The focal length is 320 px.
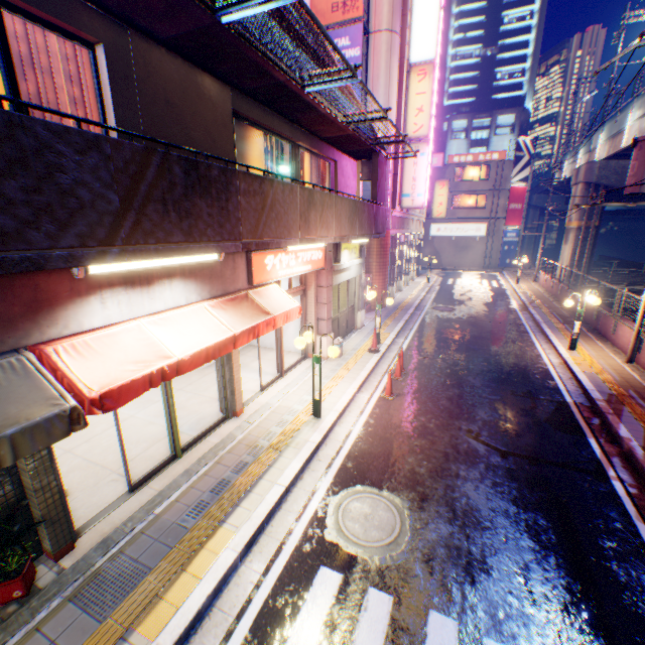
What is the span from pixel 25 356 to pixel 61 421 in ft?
2.92

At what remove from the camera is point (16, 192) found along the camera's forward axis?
8.49ft

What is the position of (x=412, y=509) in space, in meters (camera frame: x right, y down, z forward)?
(1.59, 3.29, 5.68)

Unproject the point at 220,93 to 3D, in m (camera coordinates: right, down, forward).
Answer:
(-1.97, -4.40, 6.20)

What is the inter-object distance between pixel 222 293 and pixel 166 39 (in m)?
4.06

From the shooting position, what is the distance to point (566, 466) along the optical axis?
672cm

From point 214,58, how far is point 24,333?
202 inches

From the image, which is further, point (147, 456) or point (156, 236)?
point (147, 456)

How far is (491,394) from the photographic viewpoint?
964 cm

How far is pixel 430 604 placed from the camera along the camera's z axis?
4246 mm

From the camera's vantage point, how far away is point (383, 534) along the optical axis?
521 cm

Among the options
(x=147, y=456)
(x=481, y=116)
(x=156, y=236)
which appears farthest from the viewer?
(x=481, y=116)

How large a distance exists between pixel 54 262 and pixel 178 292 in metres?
2.63

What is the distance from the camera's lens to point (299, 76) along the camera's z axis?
5.95 metres

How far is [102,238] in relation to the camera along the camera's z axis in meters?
3.23

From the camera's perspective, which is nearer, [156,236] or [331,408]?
[156,236]

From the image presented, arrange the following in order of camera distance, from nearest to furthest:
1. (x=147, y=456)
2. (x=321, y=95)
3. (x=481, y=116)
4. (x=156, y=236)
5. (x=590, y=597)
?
(x=156, y=236) < (x=590, y=597) < (x=147, y=456) < (x=321, y=95) < (x=481, y=116)

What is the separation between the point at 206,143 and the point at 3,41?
2.86 metres

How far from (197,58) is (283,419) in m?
7.40

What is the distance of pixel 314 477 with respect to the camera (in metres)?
6.41

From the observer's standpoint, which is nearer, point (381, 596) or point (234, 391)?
point (381, 596)

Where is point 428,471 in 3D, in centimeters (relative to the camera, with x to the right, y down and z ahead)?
(217, 304, 659)

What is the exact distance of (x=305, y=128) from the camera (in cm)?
916
